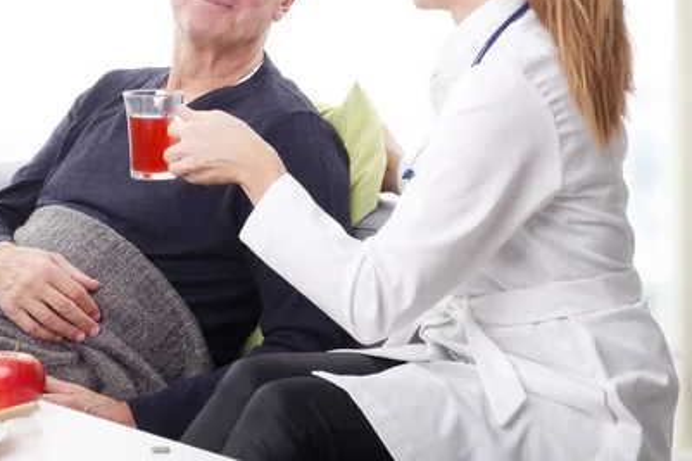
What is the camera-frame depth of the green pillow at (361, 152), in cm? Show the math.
Edges: (319, 103), (356, 225)
Actual span across the view ~ 17.2 cm
Span in the image = sqrt((356 - 319)**2 + (225 - 103)**2) = 127 px
Focal length ~ 2580 px
Depth = focal length * actual span / span in the image = 2580 * 17.2 / 127 = 349.4 cm
